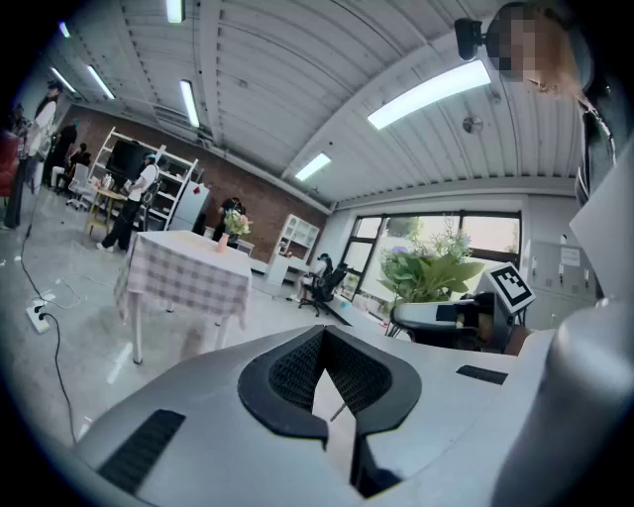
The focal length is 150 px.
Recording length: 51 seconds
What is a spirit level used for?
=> A spirit level is used to check whether a surface is perfectly horizontal or vertical.
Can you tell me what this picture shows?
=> It is a wide-angle view over a gripper into a large bright room with people, furniture, plants and a table covered by a checked cloth.
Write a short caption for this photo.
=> A gripper's fisheye view of a busy indoor workspace.
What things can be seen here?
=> There are people, a table with a checked cloth, a vase of flowers, a leafy plant, shelves, an office chair, windows, ceiling lights and a gripper.
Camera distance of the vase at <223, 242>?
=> Roughly 3.0 feet from the viewpoint.
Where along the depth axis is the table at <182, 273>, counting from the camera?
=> Around 1.7 feet.
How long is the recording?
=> The recording is 51 seconds long.
